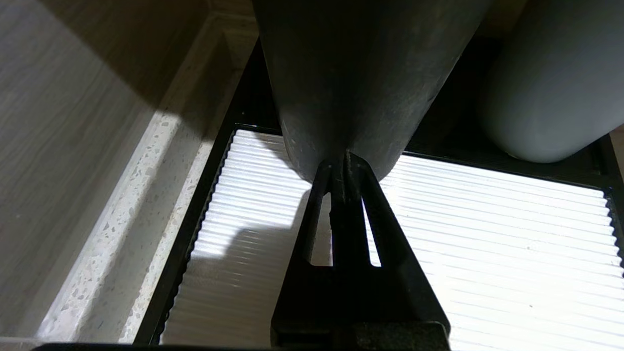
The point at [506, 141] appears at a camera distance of 6.8 inches.
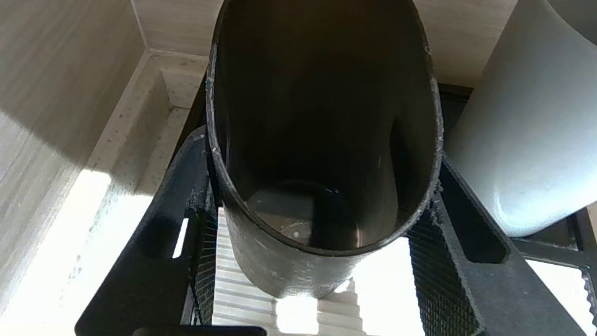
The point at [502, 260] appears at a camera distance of 2.7 inches.
